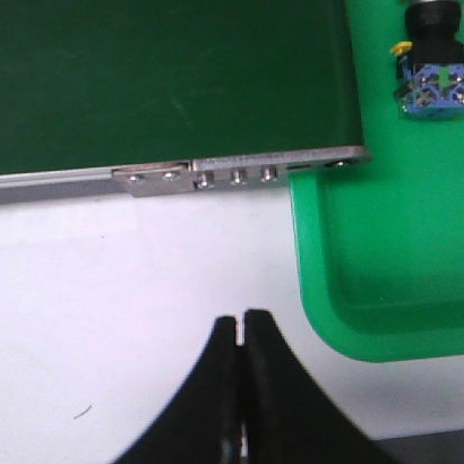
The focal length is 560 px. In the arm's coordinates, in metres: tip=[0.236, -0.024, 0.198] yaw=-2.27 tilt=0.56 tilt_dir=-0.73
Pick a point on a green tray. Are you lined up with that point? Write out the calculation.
Green tray: pixel (460, 243)
Going straight down, the gripper lands at: (245, 334)
Gap right in the picture: about 0.118 m
Gap up in the picture: about 0.046 m
Picture right, in the arm's axes = (cos(yaw), sin(yaw)) = (cos(-2.27), sin(-2.27)) = (-0.644, -0.765)
Picture up, in the arm's axes = (-sin(yaw), cos(yaw)) = (0.765, -0.644)
Move = gap right * picture right + gap up * picture up = 0.118 * (-0.644, -0.765) + 0.046 * (0.765, -0.644) = (-0.041, -0.120) m
Target = tip + move = (0.236, -0.024) + (-0.041, -0.120) = (0.195, -0.144) m
Distance to move = sqrt((-0.041)^2 + (-0.120)^2) = 0.127 m
Lined up (within 0.02 m)? 0.127 >= 0.02, so no
